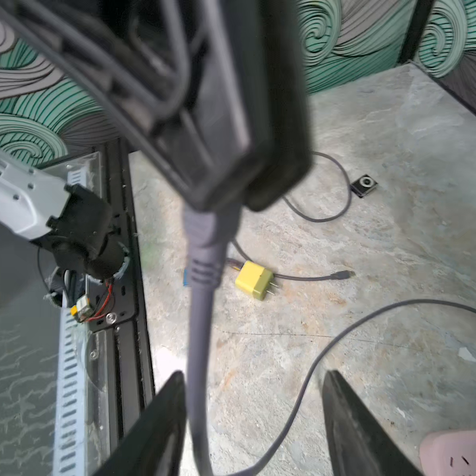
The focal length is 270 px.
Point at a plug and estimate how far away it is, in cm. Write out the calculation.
Position in the image: (254, 278)
Edges: (248, 295), (262, 266)
Span in pixels = √((262 - 248)² + (295 - 266)²) = 32 px
Actual span ≈ 4.5 cm
Depth = focal length · actual span / span in pixels = 270 · 4.5 / 32 = 38.0 cm
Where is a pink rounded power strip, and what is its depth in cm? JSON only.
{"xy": [455, 453], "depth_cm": 27.7}
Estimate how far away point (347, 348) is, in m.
0.361
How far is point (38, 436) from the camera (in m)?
0.339
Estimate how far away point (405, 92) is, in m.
0.620
